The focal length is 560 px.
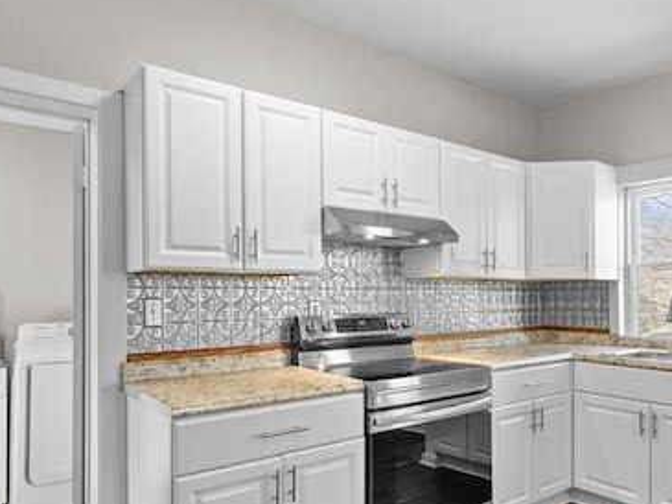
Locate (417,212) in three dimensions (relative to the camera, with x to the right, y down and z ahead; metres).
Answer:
(0.45, -0.21, 3.04)

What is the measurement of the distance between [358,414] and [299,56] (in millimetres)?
1847

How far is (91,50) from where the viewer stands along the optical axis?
2.42 m

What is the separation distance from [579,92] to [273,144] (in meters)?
2.53

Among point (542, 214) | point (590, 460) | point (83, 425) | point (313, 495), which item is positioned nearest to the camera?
point (313, 495)

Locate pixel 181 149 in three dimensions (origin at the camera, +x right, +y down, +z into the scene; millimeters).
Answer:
(-589, -390, 2302)

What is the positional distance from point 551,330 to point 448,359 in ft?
4.78

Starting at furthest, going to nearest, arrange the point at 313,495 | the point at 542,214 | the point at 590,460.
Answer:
the point at 542,214 → the point at 590,460 → the point at 313,495

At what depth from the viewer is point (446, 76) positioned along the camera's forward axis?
369 centimetres

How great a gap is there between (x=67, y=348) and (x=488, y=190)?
265cm

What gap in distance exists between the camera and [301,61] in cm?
301

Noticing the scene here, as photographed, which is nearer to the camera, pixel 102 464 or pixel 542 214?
pixel 102 464

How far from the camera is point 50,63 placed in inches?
91.9

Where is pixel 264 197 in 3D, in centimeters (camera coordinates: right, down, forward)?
(-30, -23, 248)

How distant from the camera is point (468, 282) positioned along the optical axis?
12.1 feet

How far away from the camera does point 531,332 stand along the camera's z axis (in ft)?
13.2

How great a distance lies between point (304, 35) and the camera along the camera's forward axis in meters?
3.03

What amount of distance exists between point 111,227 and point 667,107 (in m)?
3.30

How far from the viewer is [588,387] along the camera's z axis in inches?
121

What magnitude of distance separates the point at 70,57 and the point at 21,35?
17cm

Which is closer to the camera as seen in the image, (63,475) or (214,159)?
(214,159)

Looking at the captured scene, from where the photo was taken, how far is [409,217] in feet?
9.51
